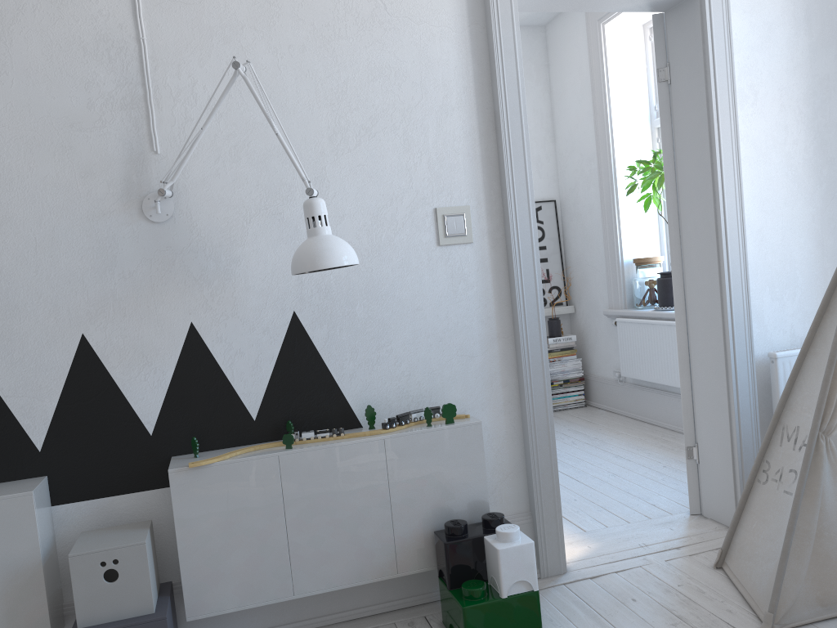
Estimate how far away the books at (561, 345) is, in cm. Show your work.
Endpoints: (547, 346), (575, 344)
Actual size ≈ 21.2 cm
Size in the image = √((575 − 547)² + (346 − 344)²) = 28 px
Focal length ≈ 720 px
Distance from the camera = focal length × actual size ÷ size in the image = 720 × 21.2 ÷ 28 = 545.1 cm
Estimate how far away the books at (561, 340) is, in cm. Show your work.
Endpoints: (547, 342), (576, 337)
Actual size ≈ 22.1 cm
Size in the image = √((576 − 547)² + (342 − 337)²) = 29 px
Distance from the camera = focal length × actual size ÷ size in the image = 720 × 22.1 ÷ 29 = 548.7 cm
